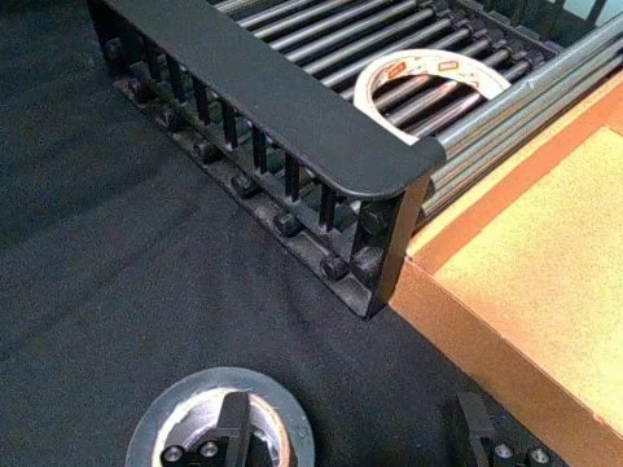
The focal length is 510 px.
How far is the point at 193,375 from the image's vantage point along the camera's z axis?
0.18 meters

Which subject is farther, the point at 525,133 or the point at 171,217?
the point at 171,217

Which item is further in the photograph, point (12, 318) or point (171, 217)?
point (171, 217)

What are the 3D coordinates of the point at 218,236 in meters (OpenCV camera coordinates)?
(-0.044, 0.001, 0.244)

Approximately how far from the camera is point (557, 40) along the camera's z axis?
0.37 meters

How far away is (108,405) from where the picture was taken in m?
0.19

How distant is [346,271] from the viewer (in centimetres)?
22.2

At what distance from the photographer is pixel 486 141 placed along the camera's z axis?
7.78 inches

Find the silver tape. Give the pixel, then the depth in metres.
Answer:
(154,419), 0.170 metres

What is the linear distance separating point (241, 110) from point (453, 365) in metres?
0.13

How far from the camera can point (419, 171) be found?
0.15 meters

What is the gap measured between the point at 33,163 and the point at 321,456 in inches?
8.20

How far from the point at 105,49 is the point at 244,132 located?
9.6 centimetres

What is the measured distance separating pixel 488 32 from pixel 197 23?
0.23 metres

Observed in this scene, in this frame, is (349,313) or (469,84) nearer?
(349,313)

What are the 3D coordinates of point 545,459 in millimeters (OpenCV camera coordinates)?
(70, 68, 146)

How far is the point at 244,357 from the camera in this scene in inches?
8.07

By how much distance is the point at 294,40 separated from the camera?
1.083 ft
